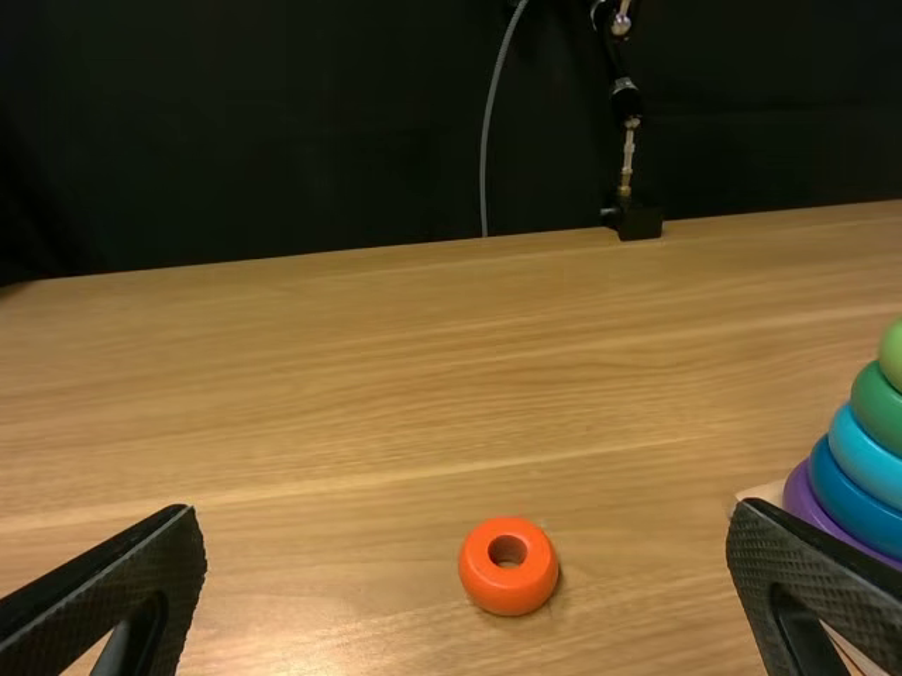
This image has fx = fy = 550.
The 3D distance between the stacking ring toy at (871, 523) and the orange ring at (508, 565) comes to 14 centimeters.
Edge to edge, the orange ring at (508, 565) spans 4 centimeters.
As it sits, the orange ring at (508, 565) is 2 centimeters tall.
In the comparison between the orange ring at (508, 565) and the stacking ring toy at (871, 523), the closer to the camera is the stacking ring toy.
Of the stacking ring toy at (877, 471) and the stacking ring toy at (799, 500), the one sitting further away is the stacking ring toy at (799, 500).
